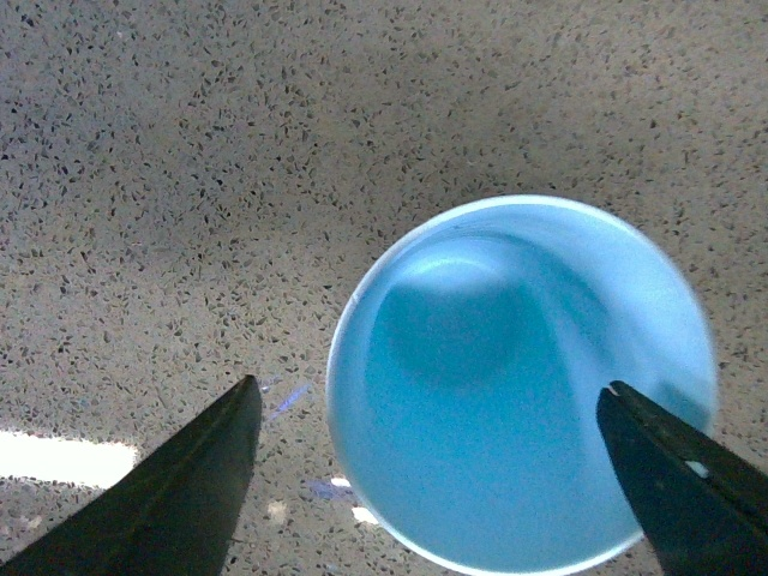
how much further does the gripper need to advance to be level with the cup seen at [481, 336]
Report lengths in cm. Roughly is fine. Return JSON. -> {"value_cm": 7}
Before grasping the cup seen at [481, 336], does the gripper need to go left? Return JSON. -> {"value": false}
